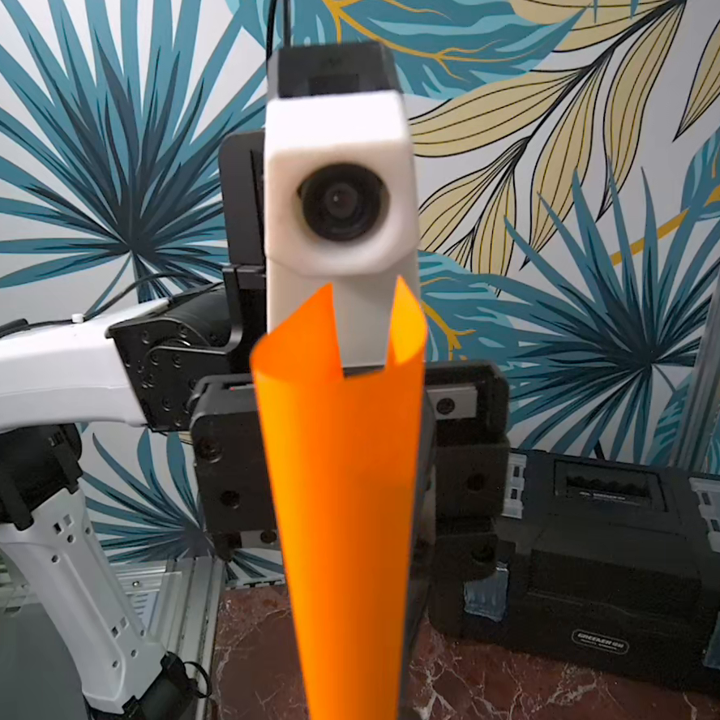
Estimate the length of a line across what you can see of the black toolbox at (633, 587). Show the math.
Actual size ≈ 24.1 cm
Opposite edges: (615, 672), (661, 468)
Size in the image = √((661 - 615)² + (672 - 468)²) = 209 px
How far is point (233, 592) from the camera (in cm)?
81.2
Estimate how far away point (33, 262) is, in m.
0.650
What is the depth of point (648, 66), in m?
0.606
